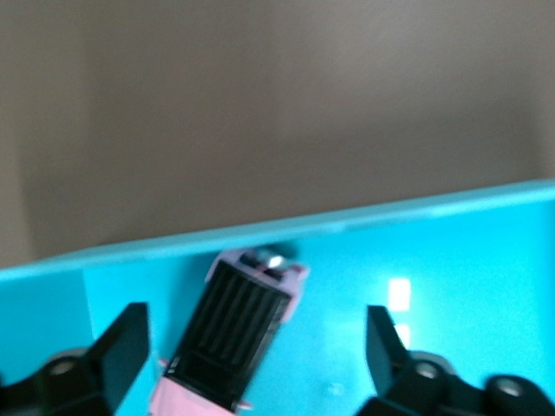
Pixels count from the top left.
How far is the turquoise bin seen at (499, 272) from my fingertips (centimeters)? Approximately 15.7 centimetres.
